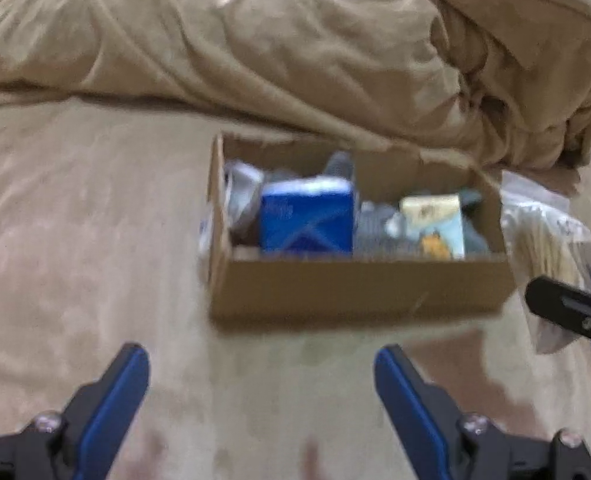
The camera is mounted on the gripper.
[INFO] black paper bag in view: False
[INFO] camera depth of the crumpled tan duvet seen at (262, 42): 37.0 centimeters
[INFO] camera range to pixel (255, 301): 20.9 centimeters
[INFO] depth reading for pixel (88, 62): 36.0 centimeters
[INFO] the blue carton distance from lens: 21.2 centimeters
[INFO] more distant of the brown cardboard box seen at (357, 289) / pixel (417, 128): Pixel (417, 128)
